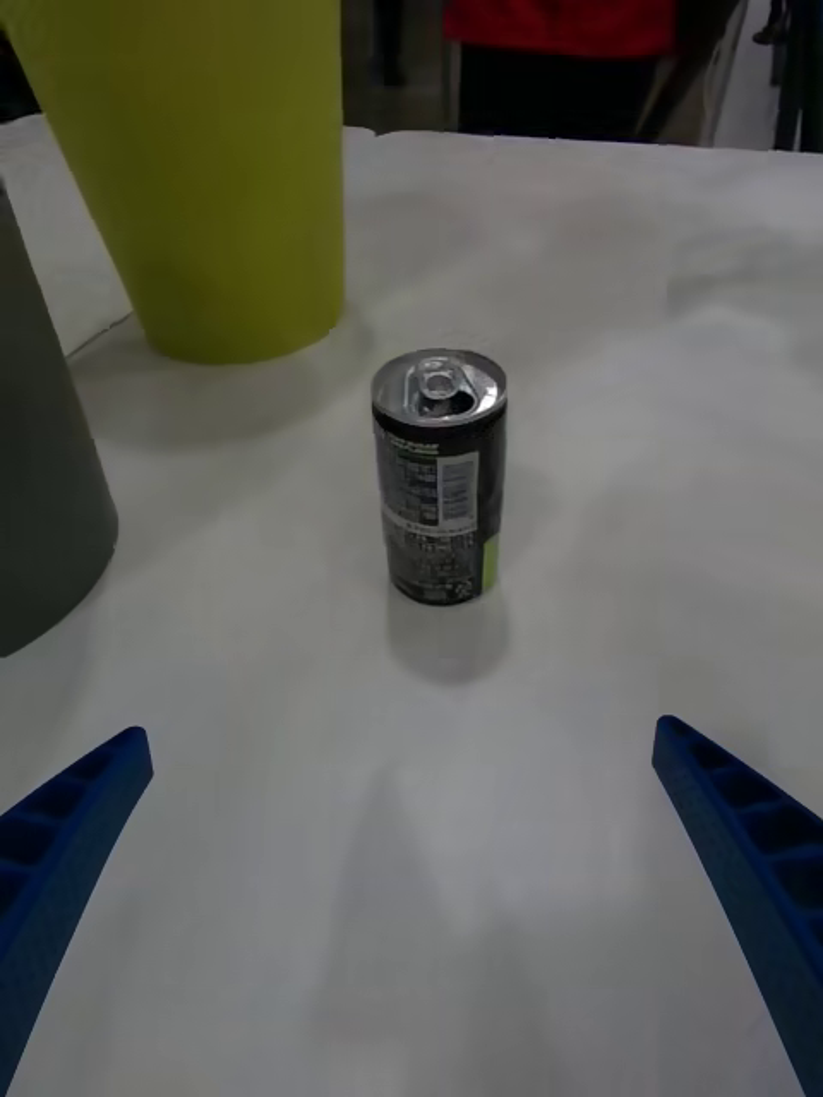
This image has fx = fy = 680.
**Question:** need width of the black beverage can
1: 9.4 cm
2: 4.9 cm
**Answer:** 2

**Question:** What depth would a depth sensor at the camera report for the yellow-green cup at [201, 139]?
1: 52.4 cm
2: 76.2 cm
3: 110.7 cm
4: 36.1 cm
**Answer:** 4

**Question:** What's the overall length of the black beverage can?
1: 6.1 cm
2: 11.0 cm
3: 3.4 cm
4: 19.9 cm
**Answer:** 2

